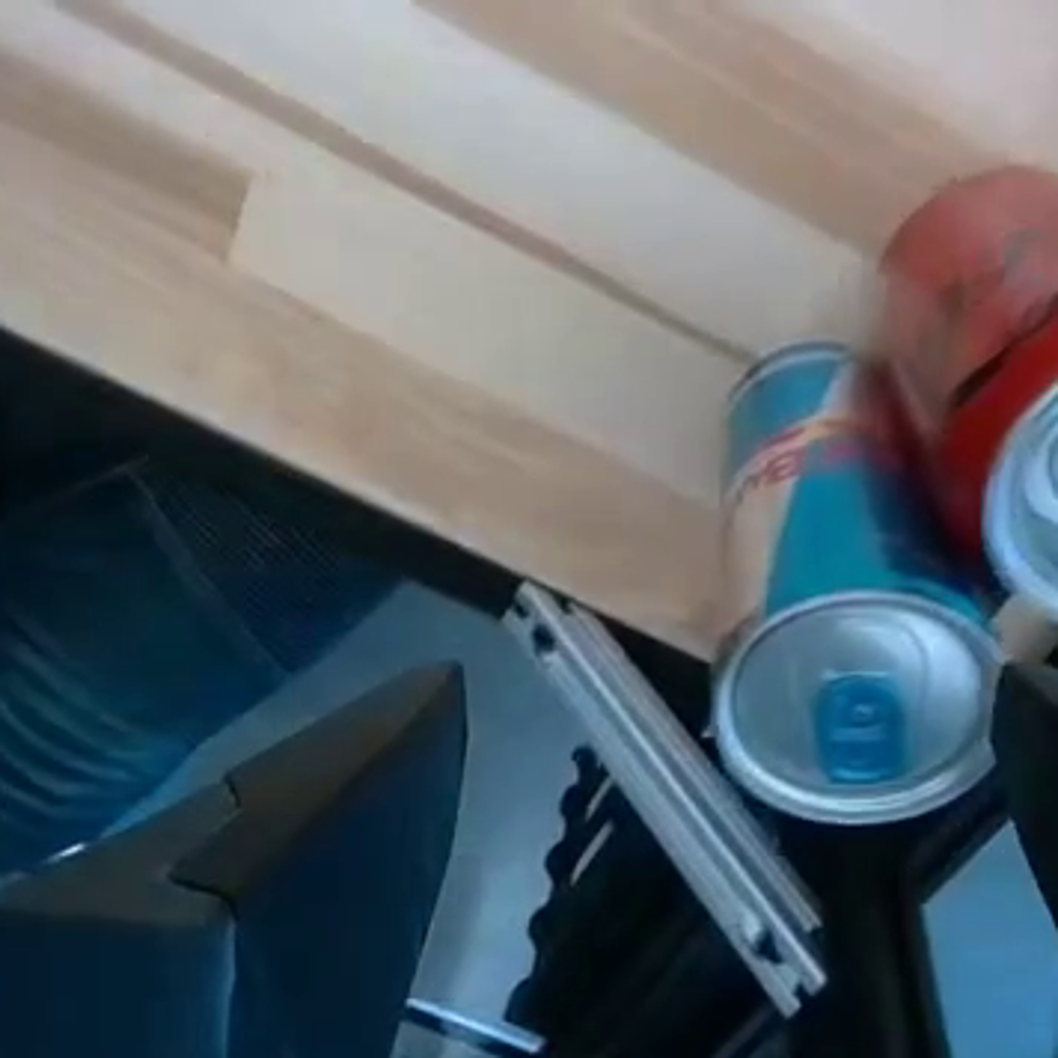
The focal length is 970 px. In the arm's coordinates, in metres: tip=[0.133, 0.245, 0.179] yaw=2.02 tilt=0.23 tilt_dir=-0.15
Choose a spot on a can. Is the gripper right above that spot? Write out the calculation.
Can: pixel (857, 655)
Where the gripper would land: (765, 262)
Error right in the image ~ 0.020 m
Error up in the image ~ -0.032 m
Image right, in the arm's axes = (cos(yaw), sin(yaw)) = (cos(2.02), sin(2.02)) = (-0.434, 0.901)
Image up, in the arm's axes = (-sin(yaw), cos(yaw)) = (-0.901, -0.434)
Move = error right * image right + error up * image up = 0.020 * (-0.434, 0.901) + (-0.032) * (-0.901, -0.434) = (0.020, 0.032) m
New position = tip + move = (0.133, 0.245) + (0.020, 0.032) = (0.153, 0.277) m
Length of the move = sqrt(0.020**2 + 0.032**2) = 0.038 m
Lined up (within 0.02 m)? 0.038 >= 0.02, so no
